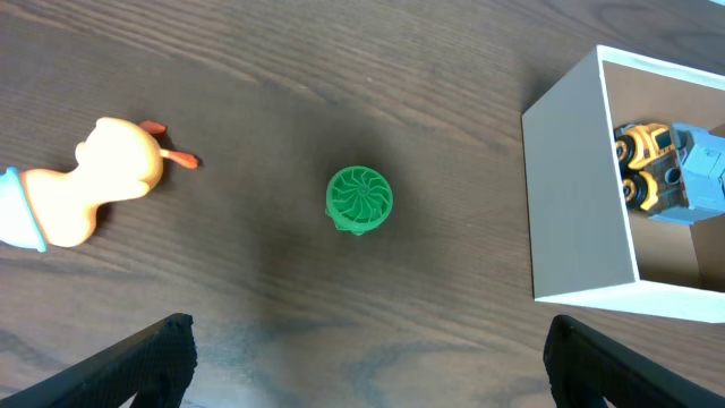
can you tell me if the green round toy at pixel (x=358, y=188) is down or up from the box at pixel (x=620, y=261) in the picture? Up.
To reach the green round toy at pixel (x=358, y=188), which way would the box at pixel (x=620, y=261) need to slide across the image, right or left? Left.
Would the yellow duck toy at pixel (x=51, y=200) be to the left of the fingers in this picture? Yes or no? Yes.
